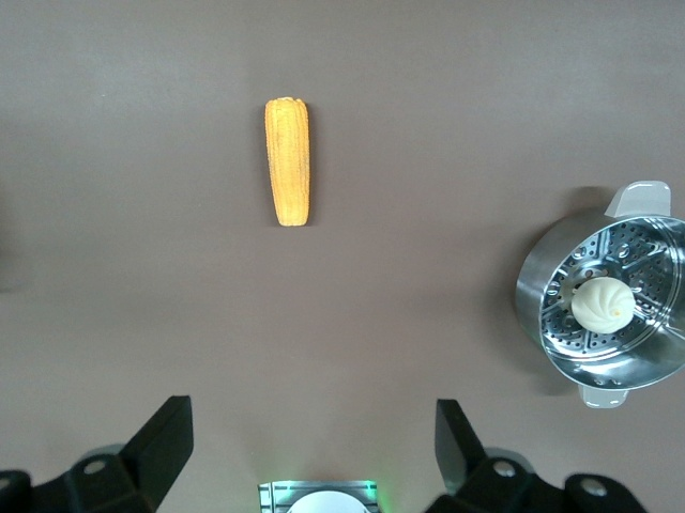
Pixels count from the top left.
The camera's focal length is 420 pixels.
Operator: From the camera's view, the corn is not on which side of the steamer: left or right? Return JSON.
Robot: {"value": "right"}
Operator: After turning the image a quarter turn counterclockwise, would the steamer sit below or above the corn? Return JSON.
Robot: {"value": "above"}
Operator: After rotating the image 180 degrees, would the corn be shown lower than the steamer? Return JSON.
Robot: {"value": "yes"}
